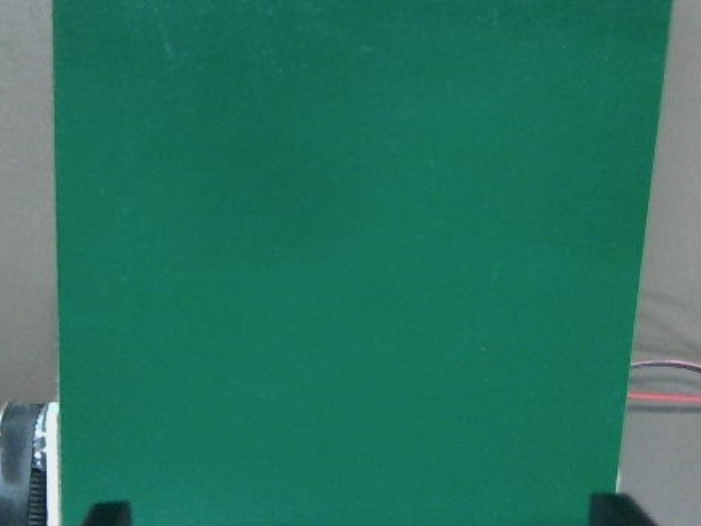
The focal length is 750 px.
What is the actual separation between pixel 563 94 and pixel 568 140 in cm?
1.1

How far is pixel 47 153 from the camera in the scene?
246 millimetres

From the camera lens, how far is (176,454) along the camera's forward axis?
19.4cm

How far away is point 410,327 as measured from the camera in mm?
193

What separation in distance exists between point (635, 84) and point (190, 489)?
0.152m

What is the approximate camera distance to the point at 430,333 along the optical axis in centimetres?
19.4

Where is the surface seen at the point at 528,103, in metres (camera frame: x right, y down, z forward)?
(0.043, -0.039, 0.185)

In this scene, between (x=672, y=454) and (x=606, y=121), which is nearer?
(x=606, y=121)

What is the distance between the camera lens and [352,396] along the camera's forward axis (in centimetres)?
19.6

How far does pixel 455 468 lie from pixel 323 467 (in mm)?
35

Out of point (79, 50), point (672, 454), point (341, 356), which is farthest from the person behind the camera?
point (672, 454)

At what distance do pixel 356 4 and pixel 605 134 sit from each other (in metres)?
0.069

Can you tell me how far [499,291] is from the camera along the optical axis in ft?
0.634

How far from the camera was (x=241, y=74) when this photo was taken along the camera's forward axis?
0.178 meters

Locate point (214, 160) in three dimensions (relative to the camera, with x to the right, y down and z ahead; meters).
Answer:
(-0.033, -0.025, 0.181)

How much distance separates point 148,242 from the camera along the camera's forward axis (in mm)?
183

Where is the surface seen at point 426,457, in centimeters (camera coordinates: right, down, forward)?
(2.0, 5.1, 20.0)

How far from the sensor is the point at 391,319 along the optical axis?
19.3cm

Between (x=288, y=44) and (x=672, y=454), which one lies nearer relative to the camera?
(x=288, y=44)

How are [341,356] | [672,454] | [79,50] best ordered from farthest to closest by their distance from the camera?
[672,454], [341,356], [79,50]

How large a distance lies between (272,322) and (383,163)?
0.049m

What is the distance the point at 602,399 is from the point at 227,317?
9.9cm
